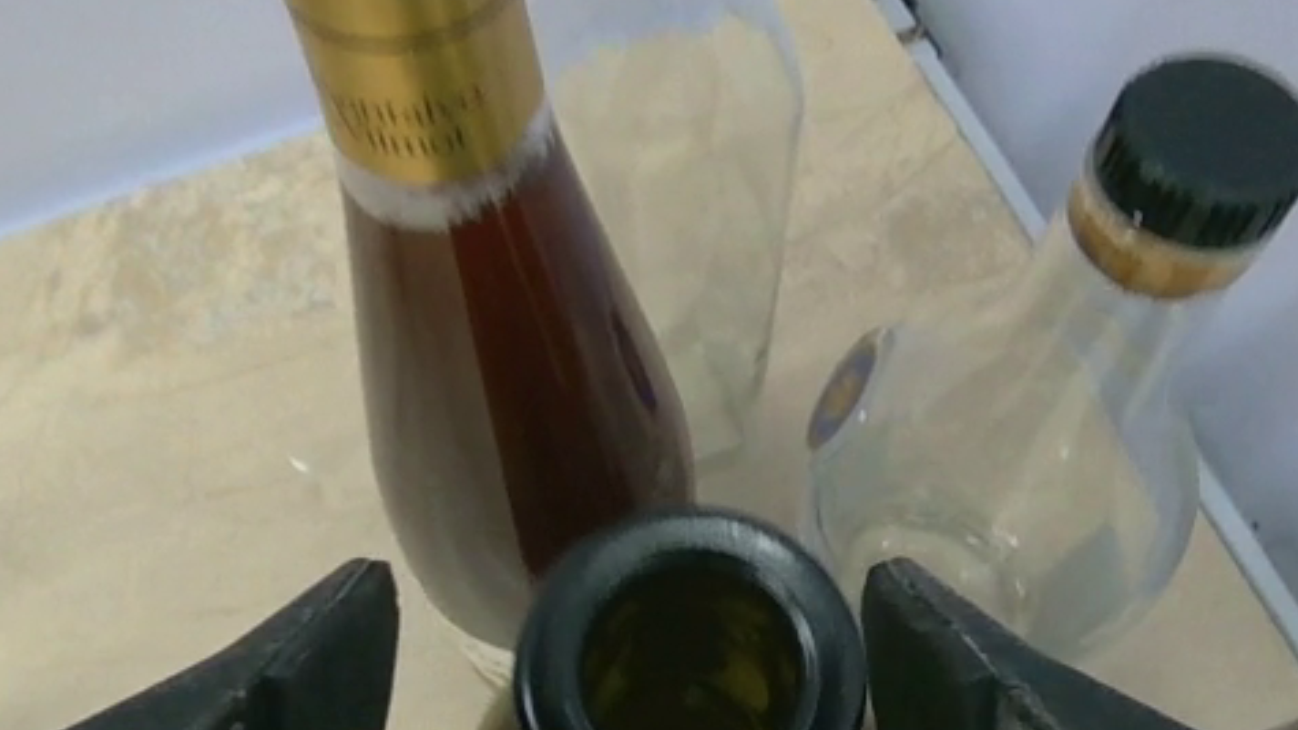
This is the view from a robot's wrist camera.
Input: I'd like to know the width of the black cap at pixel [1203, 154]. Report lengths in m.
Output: 0.027 m
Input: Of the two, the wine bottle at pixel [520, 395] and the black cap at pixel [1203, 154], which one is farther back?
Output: the wine bottle
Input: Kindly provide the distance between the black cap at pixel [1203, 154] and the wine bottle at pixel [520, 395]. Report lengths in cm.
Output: 11.1 cm
